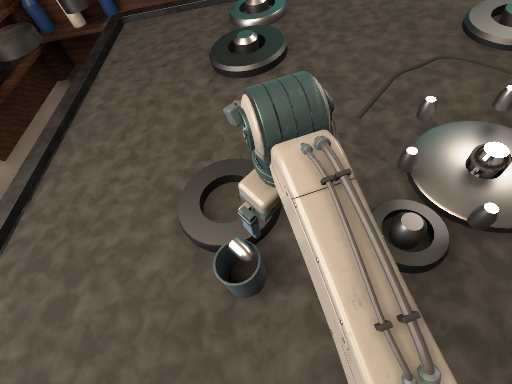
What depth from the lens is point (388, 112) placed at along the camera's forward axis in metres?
0.801

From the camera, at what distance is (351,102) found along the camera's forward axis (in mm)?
849

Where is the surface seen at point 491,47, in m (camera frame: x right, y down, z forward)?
(0.728, -0.447, 0.878)

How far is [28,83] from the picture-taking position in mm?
1919

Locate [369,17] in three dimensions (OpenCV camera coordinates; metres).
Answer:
(0.438, -0.674, 1.098)

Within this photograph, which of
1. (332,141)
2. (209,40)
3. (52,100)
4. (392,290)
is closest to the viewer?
(392,290)

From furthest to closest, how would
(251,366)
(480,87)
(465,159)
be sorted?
(480,87)
(465,159)
(251,366)

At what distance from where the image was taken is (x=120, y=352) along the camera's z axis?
56.3 cm

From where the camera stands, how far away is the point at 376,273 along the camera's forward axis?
195 millimetres

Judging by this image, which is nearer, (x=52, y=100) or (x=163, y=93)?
(x=163, y=93)

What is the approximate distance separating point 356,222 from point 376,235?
0.016 meters

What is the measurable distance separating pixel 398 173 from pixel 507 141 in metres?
0.248

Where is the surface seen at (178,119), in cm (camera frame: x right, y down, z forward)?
(-25.8, -24.1, 94.6)

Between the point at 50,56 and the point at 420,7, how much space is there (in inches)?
91.39

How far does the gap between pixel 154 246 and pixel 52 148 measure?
60.4 cm

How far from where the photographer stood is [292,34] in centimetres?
112.5

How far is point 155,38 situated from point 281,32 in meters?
0.619

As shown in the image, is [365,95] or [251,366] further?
[365,95]

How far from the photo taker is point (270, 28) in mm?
1102

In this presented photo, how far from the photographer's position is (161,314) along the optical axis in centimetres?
59.1

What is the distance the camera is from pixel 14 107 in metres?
1.803

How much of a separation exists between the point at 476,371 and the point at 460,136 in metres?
0.499

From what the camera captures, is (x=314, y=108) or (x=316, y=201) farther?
(x=314, y=108)
